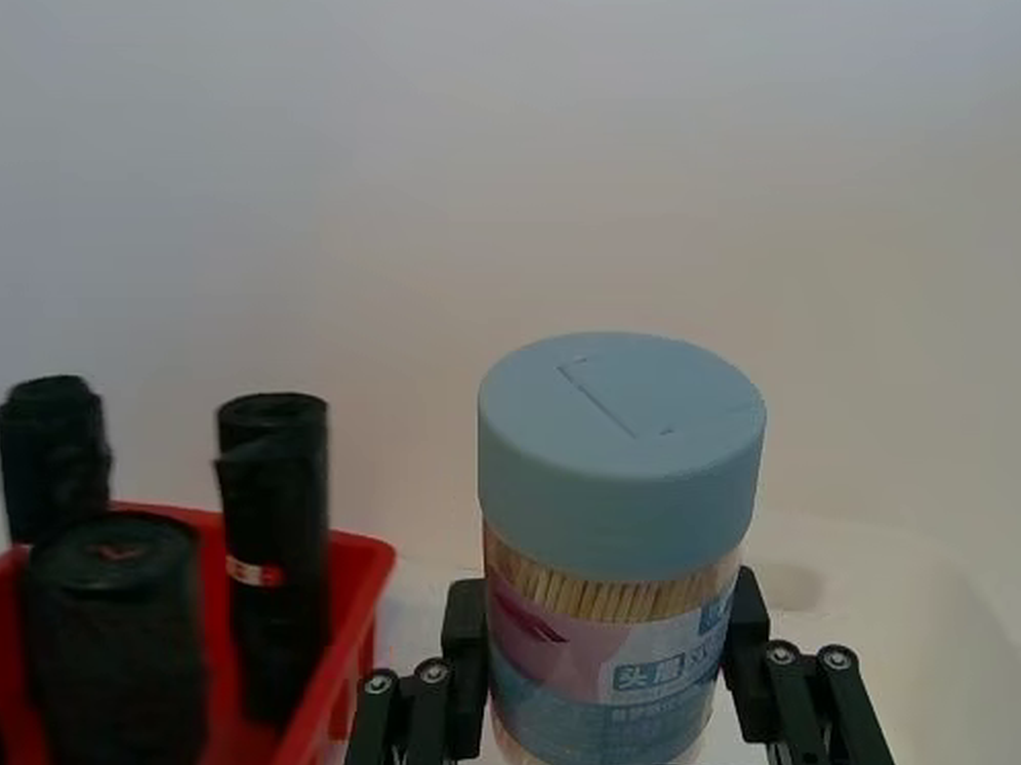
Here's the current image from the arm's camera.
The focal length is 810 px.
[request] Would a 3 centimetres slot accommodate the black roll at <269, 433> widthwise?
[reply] no
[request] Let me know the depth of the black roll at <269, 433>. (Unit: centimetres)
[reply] The black roll at <269, 433> is at a depth of 33.8 centimetres.
